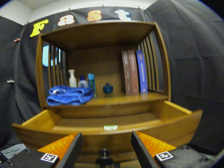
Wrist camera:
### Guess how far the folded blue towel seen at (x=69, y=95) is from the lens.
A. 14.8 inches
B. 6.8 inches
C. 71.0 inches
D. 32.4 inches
A

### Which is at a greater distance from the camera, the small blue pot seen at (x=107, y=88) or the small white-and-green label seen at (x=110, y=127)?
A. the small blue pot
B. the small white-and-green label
A

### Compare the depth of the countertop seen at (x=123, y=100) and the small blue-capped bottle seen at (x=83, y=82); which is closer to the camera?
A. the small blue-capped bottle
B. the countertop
B

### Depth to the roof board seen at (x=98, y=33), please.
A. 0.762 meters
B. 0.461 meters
B

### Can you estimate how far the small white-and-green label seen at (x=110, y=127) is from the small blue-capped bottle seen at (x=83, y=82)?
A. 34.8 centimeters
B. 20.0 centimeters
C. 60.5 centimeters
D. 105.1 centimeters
A

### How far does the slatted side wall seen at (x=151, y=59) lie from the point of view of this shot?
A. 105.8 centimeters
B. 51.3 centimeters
B

